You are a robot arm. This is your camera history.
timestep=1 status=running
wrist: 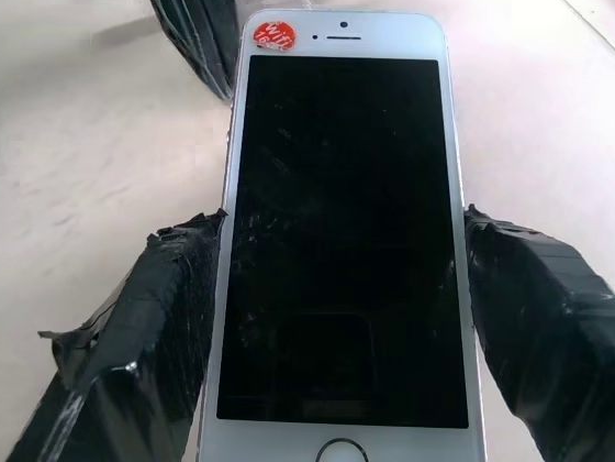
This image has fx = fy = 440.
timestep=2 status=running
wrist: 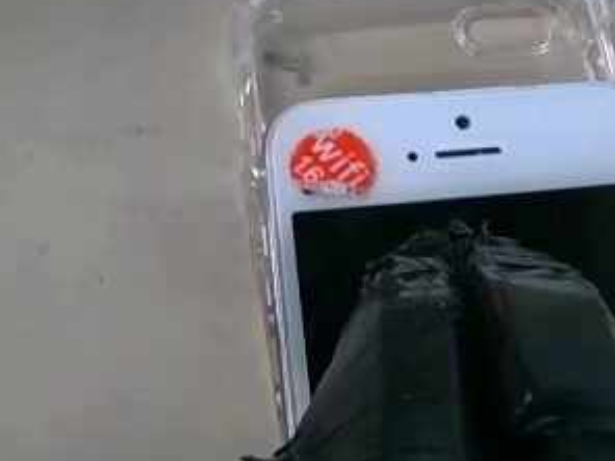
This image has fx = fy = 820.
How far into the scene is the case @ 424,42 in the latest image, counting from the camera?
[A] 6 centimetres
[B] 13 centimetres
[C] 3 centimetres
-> B
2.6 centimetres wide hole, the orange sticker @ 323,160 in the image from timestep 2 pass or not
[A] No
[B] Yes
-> B
